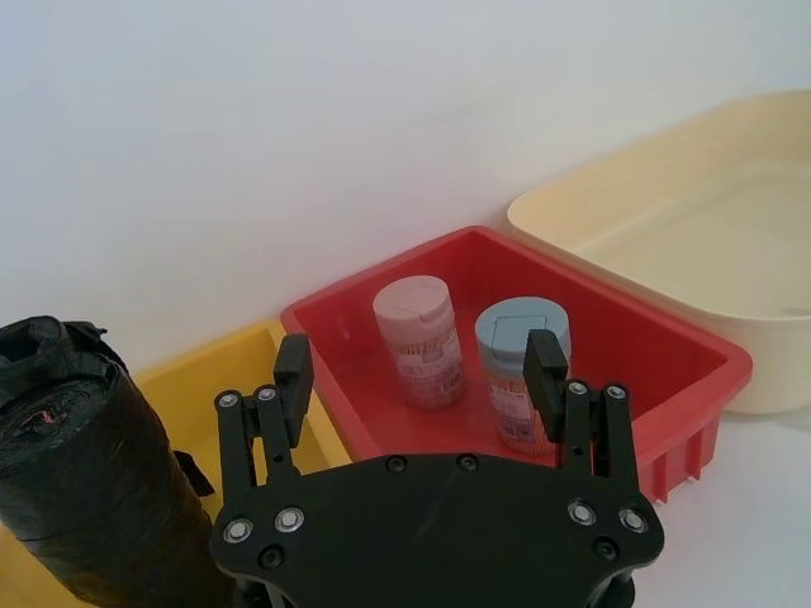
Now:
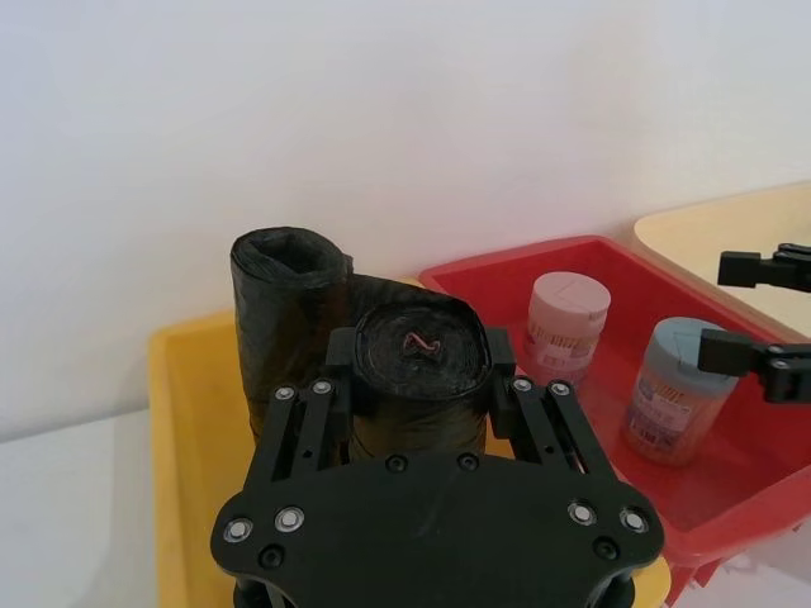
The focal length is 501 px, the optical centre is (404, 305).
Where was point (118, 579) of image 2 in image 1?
out of view
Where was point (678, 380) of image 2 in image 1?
[500, 368]
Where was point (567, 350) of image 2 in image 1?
[417, 356]
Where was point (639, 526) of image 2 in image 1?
on the gripper
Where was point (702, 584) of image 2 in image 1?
hidden
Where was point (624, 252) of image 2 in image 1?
[494, 238]
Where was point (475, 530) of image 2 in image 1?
on the gripper
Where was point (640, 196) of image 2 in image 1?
[510, 176]
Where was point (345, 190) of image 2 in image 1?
[160, 256]
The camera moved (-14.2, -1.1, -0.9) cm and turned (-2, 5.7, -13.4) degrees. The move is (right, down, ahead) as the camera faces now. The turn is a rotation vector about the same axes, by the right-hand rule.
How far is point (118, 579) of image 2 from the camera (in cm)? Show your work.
Same point in image 1: out of view, so can't triangulate
Depth ≈ 24.9 cm
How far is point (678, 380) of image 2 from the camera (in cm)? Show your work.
Same point in image 1: (500, 368)
Lens distortion: small
With the camera's turn undone = (500, 368) rotated by (2, -5.7, 13.4) degrees = (434, 364)
Parallax in x = 434 - 678 = -244 px
Pixels from centre = 434 - 404 = 30 px
Depth = (focal length * move right - pixels from centre * move ahead) / parallax = (501 * (-14.2) - 30 * (-0.9)) / (-244) = (-7114.2 - (-27)) / (-244) = -7087.2 / (-244) = 29.0 cm
